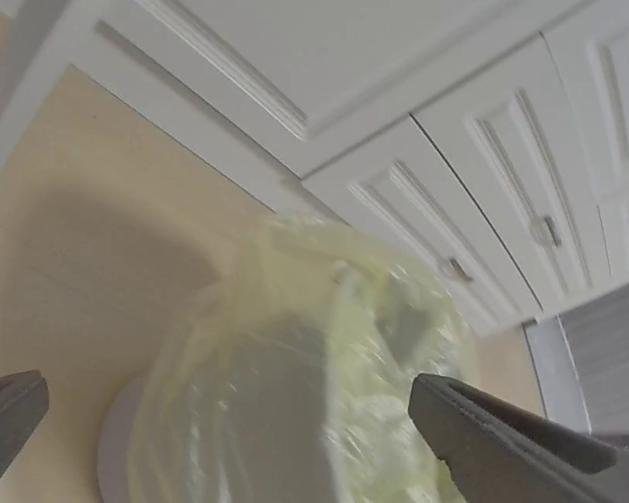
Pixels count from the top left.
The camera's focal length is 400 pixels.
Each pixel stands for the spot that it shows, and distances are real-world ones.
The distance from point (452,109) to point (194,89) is 32 cm.
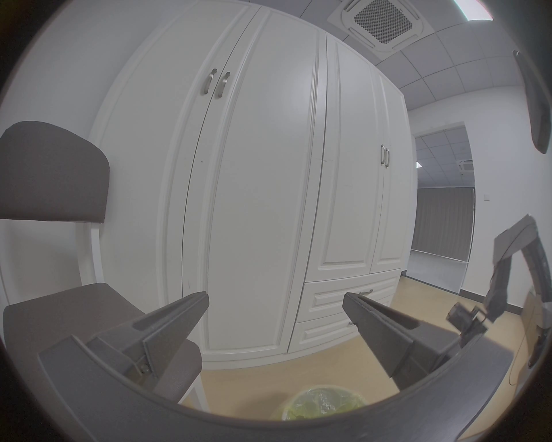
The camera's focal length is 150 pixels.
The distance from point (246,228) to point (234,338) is 41 cm.
